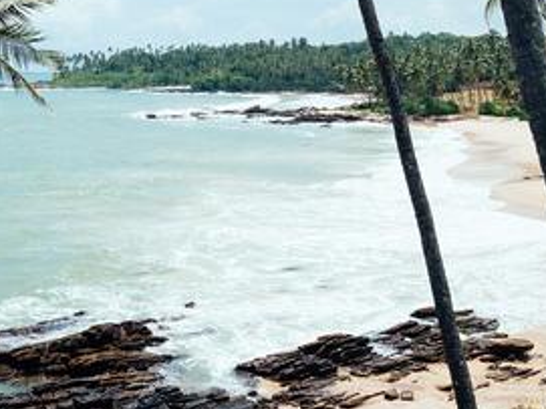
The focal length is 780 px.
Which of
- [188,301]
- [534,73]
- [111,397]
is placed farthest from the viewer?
[188,301]

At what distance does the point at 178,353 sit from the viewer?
25137 millimetres

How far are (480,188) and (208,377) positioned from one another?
103ft

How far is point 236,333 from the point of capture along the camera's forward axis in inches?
1062

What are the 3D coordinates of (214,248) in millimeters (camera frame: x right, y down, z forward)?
(-2821, 2037, 37986)

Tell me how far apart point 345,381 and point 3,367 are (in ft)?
33.2

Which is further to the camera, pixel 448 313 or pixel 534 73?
pixel 448 313

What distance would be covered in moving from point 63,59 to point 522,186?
1720 inches

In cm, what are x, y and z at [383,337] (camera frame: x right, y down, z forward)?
(354, 417, 2583)

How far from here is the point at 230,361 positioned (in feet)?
80.5

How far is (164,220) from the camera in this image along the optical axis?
44359 mm

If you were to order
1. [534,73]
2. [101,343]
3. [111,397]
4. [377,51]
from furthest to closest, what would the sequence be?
[101,343] > [111,397] > [377,51] > [534,73]

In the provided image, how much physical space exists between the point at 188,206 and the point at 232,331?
2181 centimetres

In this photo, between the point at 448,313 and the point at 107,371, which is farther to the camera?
the point at 107,371

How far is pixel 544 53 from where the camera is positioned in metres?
5.06

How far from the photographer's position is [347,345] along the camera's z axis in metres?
24.7

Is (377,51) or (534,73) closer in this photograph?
(534,73)

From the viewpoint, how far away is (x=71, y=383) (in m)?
22.8

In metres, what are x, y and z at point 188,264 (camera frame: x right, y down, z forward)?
(-3.80, 2.61, 35.46)

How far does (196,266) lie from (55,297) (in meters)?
6.47

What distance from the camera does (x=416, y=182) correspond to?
817cm

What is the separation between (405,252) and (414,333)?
10.6 metres

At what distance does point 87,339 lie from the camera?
2563 cm
